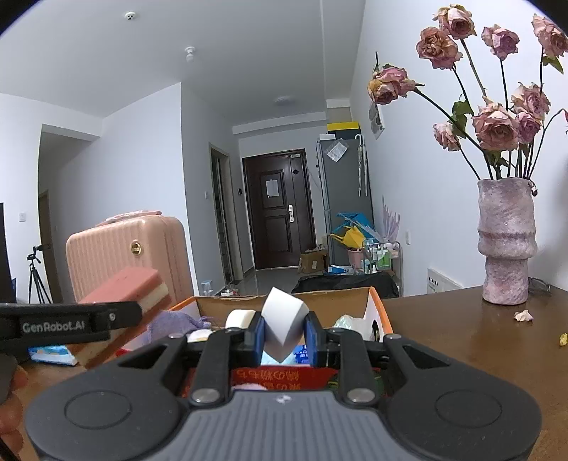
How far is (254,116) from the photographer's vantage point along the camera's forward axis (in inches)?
155.08

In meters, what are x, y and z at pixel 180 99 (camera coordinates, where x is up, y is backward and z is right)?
(1.784, -2.451, -1.183)

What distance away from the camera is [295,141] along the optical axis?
14.497ft

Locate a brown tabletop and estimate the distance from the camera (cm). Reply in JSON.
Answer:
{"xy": [462, 333], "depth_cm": 32.4}

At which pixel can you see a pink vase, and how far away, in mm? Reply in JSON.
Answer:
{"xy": [506, 241], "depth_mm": 347}

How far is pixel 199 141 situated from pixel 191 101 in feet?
1.802

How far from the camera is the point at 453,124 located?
0.329 metres

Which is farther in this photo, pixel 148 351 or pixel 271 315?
pixel 271 315

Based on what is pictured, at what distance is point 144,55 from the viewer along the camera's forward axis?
1715 mm

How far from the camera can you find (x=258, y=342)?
0.103m

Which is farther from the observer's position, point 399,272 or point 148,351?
point 399,272

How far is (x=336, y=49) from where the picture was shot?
197.8 cm

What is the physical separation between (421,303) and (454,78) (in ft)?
2.824

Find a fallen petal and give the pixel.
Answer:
[524, 315]

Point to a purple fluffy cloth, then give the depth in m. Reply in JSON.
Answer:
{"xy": [178, 323], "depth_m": 0.347}

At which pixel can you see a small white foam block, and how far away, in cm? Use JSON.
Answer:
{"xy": [284, 316], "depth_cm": 12.7}

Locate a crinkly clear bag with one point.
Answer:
[350, 325]

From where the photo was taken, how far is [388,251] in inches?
70.90

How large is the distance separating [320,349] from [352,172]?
297.0 cm

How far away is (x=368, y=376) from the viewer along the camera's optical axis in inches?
2.53

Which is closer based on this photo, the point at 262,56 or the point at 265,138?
the point at 262,56

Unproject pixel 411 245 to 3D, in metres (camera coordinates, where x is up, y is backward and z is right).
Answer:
(0.069, -1.607, 0.839)

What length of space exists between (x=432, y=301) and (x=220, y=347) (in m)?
0.515
